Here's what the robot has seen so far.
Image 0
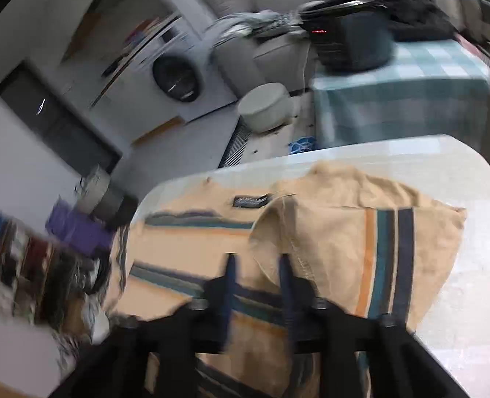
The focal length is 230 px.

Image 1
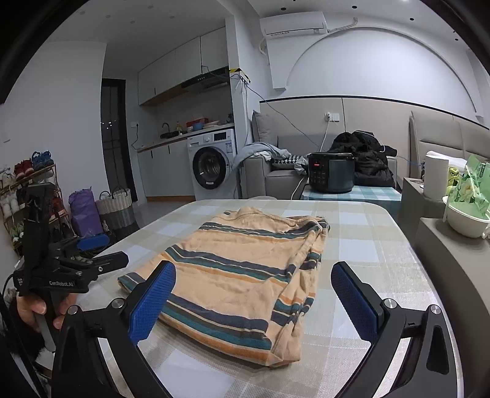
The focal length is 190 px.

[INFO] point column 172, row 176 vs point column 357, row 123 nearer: Point column 357, row 123.
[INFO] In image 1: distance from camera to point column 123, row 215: 1469 millimetres.
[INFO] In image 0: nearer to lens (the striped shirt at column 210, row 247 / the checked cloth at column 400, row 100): The striped shirt.
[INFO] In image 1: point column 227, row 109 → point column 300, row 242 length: 2650 millimetres.
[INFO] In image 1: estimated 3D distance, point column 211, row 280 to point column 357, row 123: 2530 millimetres.
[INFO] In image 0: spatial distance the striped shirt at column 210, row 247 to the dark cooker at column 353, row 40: 679 millimetres.
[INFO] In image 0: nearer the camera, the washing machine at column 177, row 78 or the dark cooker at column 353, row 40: The dark cooker.
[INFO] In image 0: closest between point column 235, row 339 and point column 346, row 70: Point column 235, row 339.
